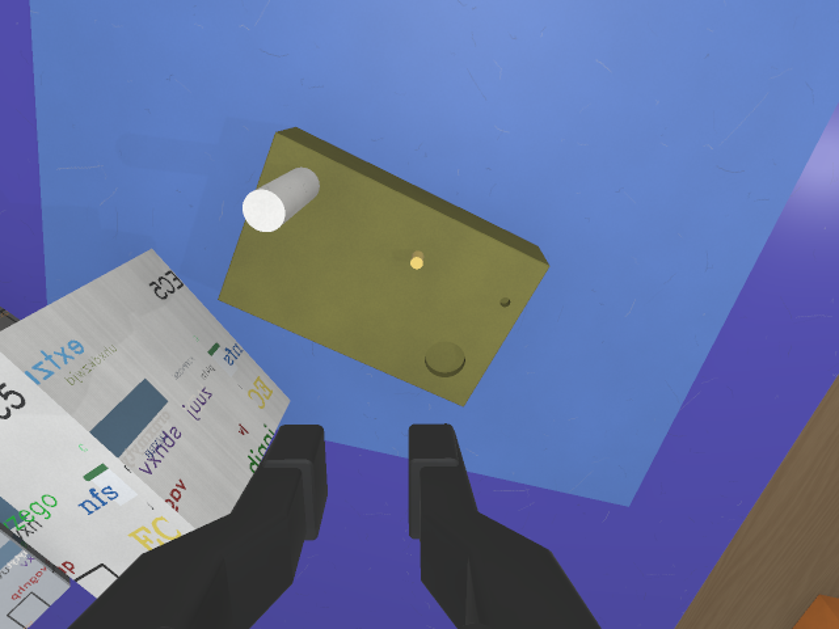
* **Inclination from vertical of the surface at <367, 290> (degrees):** 90
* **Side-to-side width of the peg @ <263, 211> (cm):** 1.2
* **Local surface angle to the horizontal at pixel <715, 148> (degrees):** 0
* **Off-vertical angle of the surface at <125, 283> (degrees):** 0
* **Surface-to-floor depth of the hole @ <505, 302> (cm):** 0.4
